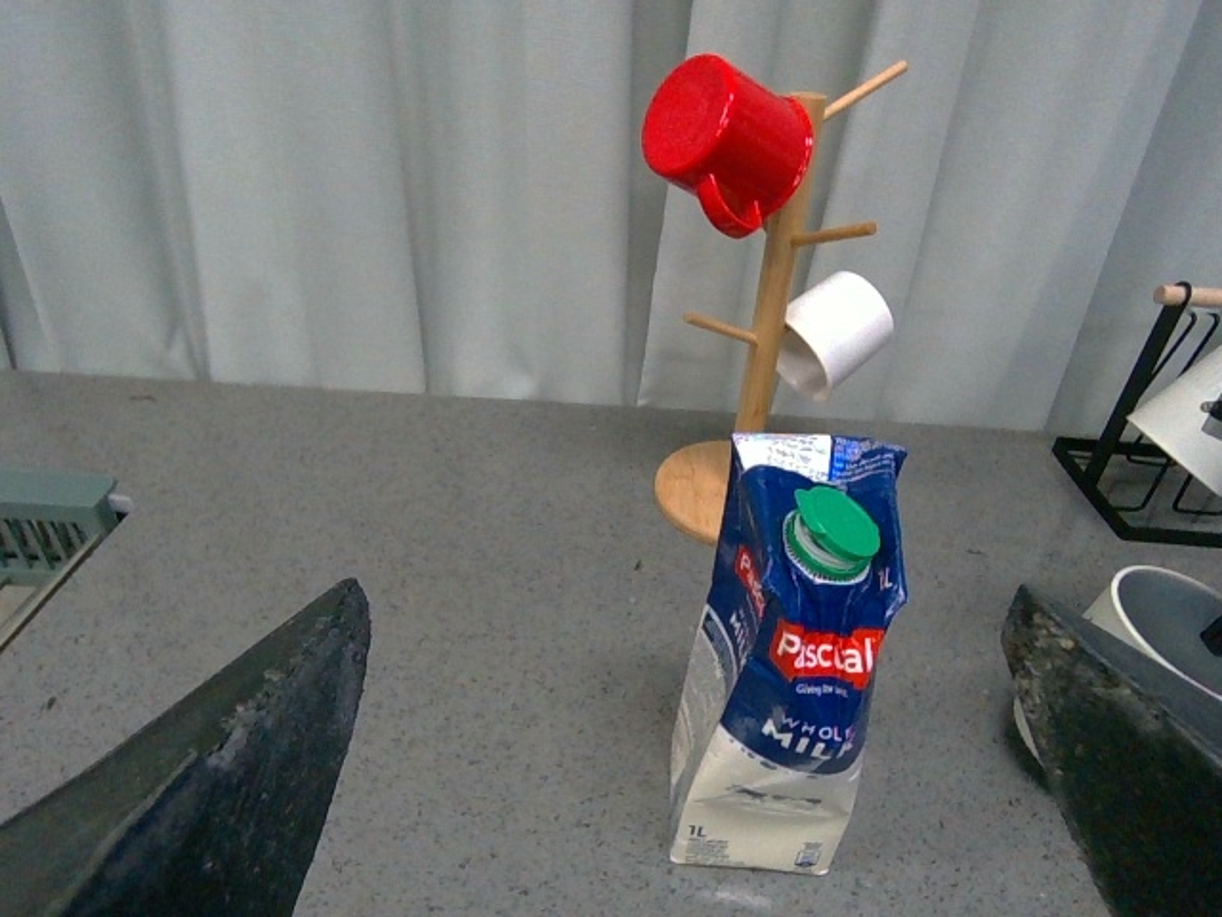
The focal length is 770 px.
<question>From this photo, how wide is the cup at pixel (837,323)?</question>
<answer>3.4 inches</answer>
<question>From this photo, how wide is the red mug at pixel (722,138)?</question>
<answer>2.6 inches</answer>
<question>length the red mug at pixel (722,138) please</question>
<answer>3.7 inches</answer>
